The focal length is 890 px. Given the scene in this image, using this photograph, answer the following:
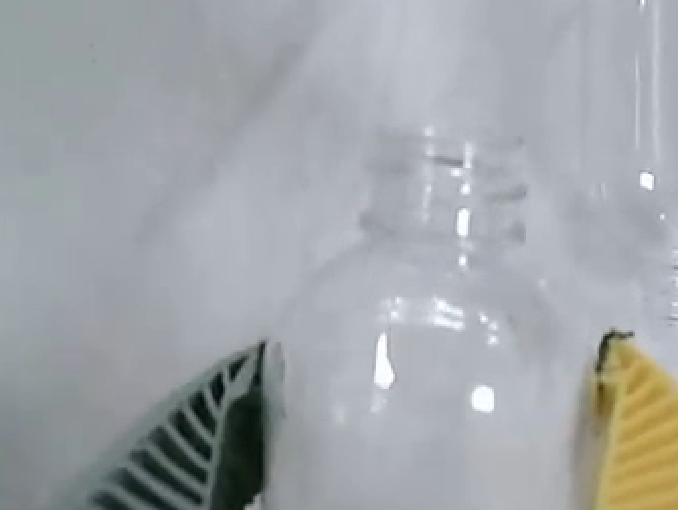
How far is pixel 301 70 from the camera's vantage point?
197 millimetres

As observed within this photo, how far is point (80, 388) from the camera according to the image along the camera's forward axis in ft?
0.695

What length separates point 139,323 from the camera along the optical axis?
8.21 inches

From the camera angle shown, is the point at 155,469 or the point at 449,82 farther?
the point at 449,82

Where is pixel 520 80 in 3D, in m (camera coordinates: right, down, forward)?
(0.040, -0.038, 0.192)

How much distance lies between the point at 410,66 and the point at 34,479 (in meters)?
0.130

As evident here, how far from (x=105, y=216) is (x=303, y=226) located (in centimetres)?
4.6

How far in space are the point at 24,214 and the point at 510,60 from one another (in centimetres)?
11.6

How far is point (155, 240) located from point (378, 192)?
0.052 meters

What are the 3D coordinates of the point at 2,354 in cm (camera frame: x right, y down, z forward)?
(-7.8, 2.3, 21.3)

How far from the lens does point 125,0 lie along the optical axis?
0.199 metres

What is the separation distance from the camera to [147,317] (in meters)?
0.208

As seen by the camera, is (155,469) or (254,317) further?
(254,317)

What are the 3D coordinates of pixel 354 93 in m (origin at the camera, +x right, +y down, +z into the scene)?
(0.004, -0.036, 0.197)

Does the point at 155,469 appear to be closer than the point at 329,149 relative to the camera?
Yes

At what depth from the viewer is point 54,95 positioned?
20.4 cm

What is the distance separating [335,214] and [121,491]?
0.358 ft

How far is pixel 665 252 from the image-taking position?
0.194 meters

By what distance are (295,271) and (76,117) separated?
0.199 feet

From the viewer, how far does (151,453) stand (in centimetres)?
10.6

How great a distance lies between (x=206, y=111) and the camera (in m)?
0.201
